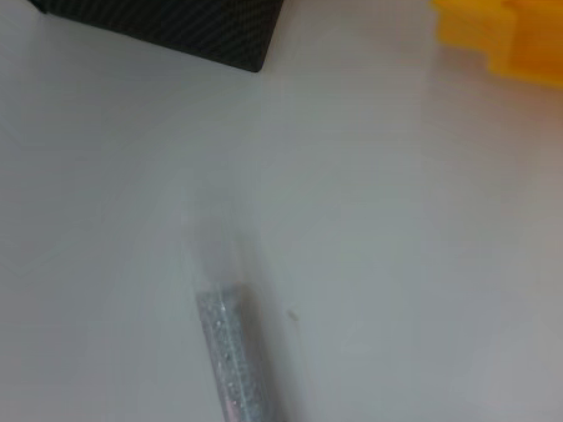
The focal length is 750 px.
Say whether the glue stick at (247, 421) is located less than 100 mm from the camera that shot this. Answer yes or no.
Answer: No.
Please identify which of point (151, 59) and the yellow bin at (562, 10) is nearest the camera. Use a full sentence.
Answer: Comparing how far point (151, 59) and the yellow bin at (562, 10) are from the camera, the nearer is the yellow bin at (562, 10).
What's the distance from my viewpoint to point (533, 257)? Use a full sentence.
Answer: From the lens, point (533, 257) is about 201 mm away.
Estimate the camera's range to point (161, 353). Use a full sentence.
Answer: Point (161, 353) sits 208 mm from the camera.
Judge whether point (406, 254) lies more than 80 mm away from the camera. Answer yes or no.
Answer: Yes.
